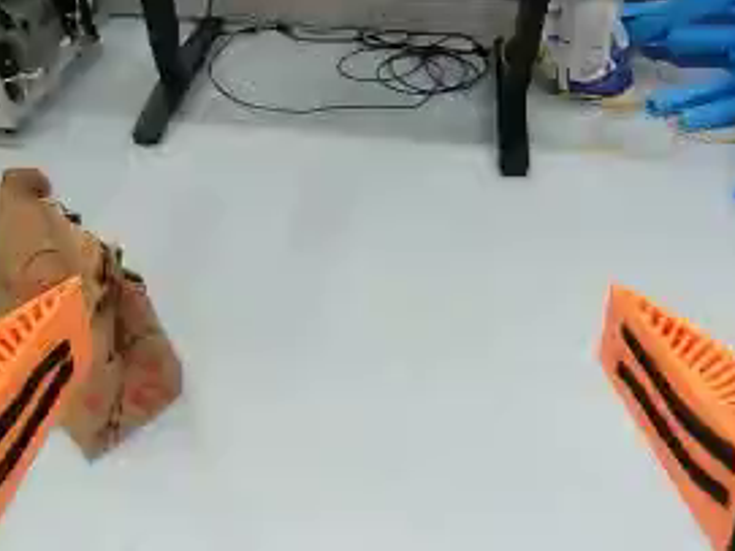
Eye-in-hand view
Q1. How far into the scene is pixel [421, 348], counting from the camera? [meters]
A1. 1.19 metres

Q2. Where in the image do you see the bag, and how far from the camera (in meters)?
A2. [128, 356], 0.94 metres

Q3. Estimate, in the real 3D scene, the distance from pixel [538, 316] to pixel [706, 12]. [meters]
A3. 0.96 metres

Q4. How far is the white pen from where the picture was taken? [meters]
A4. White pen not visible

